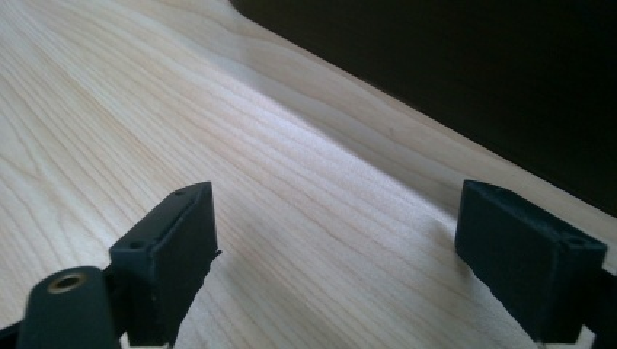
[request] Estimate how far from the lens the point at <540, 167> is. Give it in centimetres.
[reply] around 10.8 centimetres
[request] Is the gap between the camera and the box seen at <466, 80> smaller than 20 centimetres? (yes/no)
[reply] yes
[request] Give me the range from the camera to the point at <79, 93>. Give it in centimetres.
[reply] around 14.8 centimetres
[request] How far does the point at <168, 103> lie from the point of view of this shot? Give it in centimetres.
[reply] around 14.0 centimetres
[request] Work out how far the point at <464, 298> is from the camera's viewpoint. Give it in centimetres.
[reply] around 9.6 centimetres
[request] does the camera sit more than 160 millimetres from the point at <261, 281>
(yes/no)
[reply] no
